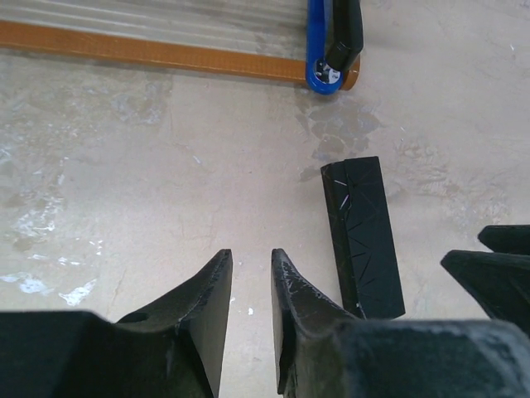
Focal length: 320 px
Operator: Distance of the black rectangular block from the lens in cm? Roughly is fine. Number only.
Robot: 31
